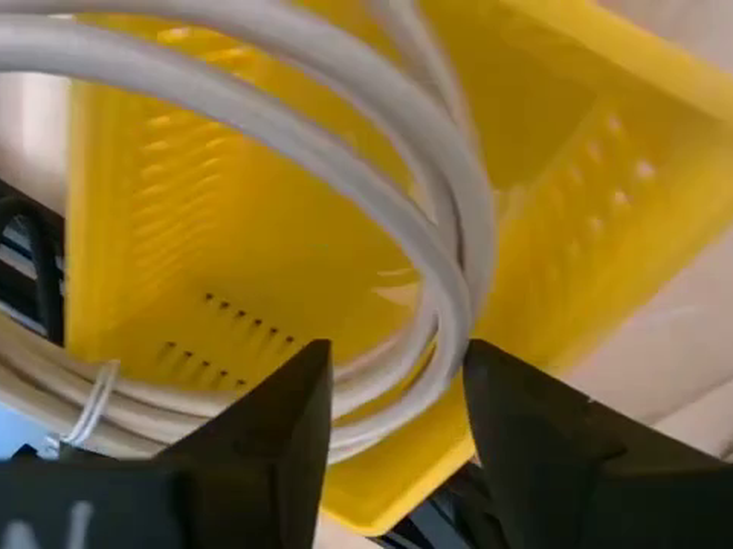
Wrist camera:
Test item: indicate whether the yellow basket @ (582, 168) is located left or right of the gripper. Tell me briefly. My answer: right.
Please tell me the depth of the yellow basket @ (582, 168) as seen from the camera. (Unit: mm) Answer in a sentence. It's about 130 millimeters away.
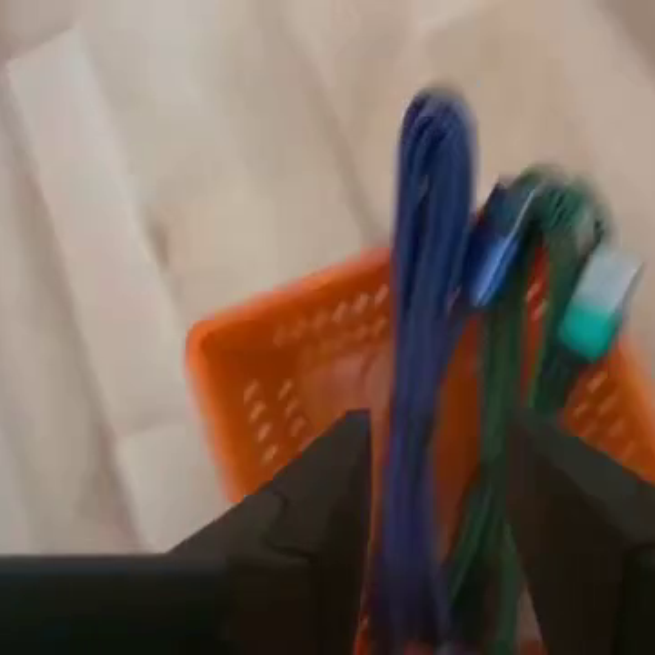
Test item: indicate whether the teal plug is located left or right of the gripper. Tell me briefly. My answer: right.
Please tell me the depth of the basket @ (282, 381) as seen from the camera. (Unit: mm) Answer in a sentence. It's about 197 millimeters away.
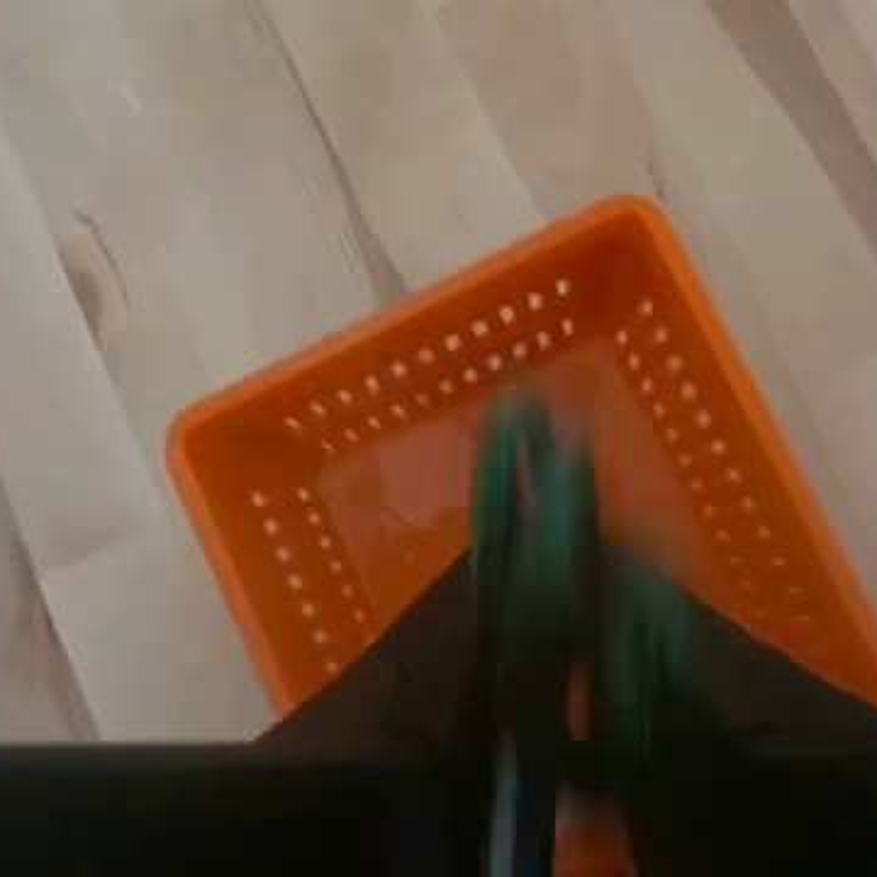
Test item: indicate whether the orange basket @ (405, 488) is located left or right of the gripper. Tell me briefly. My answer: left.
Please tell me the depth of the orange basket @ (405, 488) as seen from the camera. (Unit: mm) Answer in a sentence. It's about 225 millimeters away.
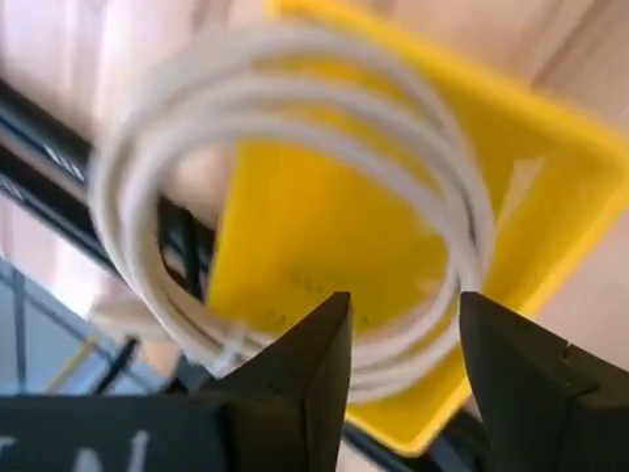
Test item: indicate whether the yellow basket @ (342, 249) is located left or right of the gripper. Tell me briefly. My answer: left.
Please tell me the depth of the yellow basket @ (342, 249) as seen from the camera. (Unit: mm) Answer in a sentence. It's about 234 millimeters away.
